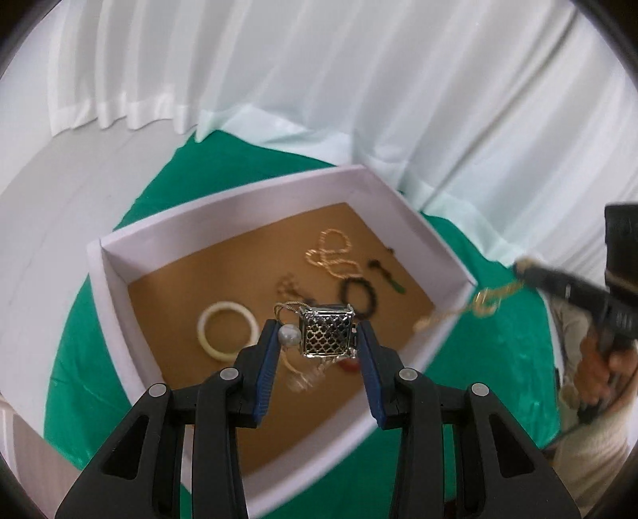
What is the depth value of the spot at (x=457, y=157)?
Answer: 47.4 cm
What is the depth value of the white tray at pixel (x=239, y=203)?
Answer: 30.8 cm
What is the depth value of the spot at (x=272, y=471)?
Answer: 19.0 cm
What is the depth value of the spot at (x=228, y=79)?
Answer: 38.8 cm
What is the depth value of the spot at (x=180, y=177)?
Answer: 40.6 cm
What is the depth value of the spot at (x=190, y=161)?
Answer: 44.0 cm
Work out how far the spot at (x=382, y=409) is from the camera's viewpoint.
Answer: 6.6 cm
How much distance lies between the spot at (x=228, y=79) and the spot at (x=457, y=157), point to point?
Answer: 54.6 cm
